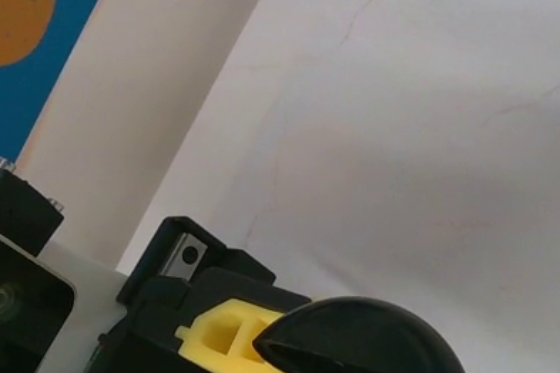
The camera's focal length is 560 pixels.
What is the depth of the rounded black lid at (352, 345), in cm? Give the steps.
Physical size ≈ 4.0 cm
Edges: (265, 329), (461, 366)
Size in pixels = √((461 − 265)² + (366 − 329)²) = 199 px
Depth = focal length × physical size ÷ size in pixels = 560 × 4.0 ÷ 199 = 11.3 cm
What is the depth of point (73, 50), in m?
0.590
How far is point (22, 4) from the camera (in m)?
0.550
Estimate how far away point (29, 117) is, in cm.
58.8
